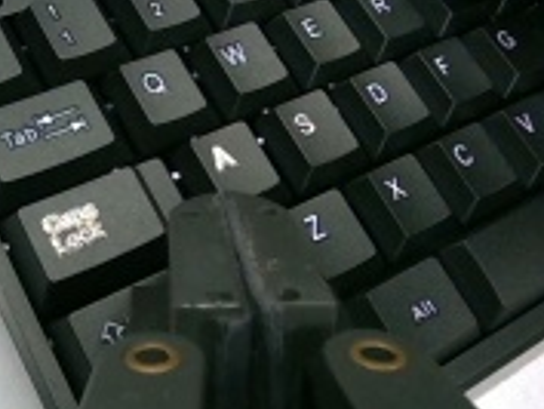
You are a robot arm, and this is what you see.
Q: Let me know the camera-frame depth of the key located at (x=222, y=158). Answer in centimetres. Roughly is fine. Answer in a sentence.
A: The key located at (x=222, y=158) is at a depth of 12 cm.
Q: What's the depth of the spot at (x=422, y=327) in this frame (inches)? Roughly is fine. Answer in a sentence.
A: The distance between the lens and the spot at (x=422, y=327) is 5 in.
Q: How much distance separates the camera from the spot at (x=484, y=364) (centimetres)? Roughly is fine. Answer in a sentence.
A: The range from the camera to the spot at (x=484, y=364) is 13 cm.
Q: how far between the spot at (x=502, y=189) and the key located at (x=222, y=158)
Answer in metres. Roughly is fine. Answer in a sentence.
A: The direct distance between the spot at (x=502, y=189) and the key located at (x=222, y=158) works out to 0.06 m.
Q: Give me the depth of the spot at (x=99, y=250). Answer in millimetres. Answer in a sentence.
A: The z-distance from the camera to the spot at (x=99, y=250) is 107 mm.
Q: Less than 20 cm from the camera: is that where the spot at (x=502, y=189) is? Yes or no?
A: yes
